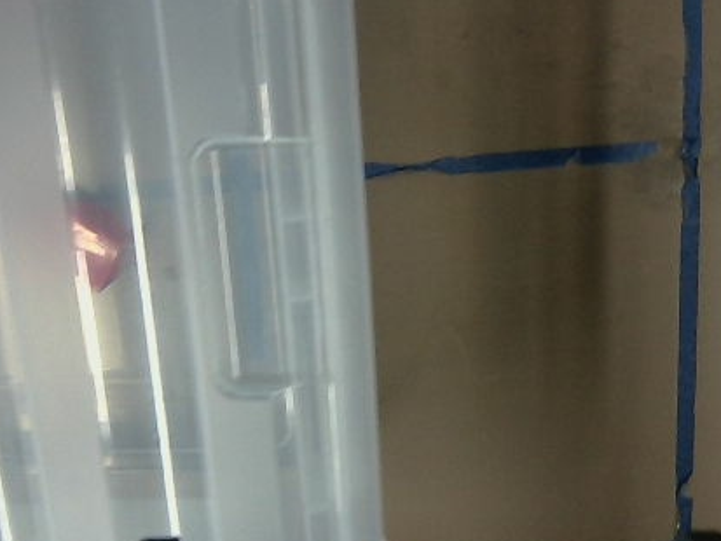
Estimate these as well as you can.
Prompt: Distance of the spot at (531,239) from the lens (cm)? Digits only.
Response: 43.9

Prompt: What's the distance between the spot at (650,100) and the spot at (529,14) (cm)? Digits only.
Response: 7.8

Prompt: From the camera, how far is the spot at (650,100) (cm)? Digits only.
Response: 41.8

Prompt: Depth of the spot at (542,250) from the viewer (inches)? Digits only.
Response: 17.3

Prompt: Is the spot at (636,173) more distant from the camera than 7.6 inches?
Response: yep

